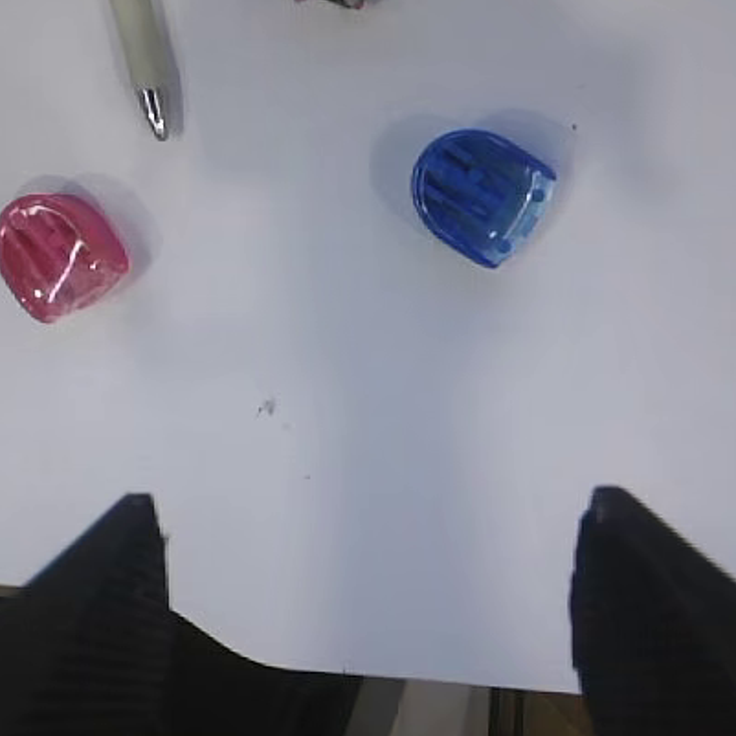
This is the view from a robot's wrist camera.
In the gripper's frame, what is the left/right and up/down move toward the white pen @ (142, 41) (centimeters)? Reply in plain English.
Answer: The sideways and vertical offset from the gripper's axis to the white pen @ (142, 41) is 6.7 cm to the left and 3.7 cm up.
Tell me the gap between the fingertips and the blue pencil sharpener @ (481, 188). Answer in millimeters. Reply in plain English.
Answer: Straight-line range from the fingertips to the blue pencil sharpener @ (481, 188): 169 mm.
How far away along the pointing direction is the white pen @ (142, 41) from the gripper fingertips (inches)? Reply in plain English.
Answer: The forward distance from the fingertips along the gripper's axis to the white pen @ (142, 41) is 8.0 in.
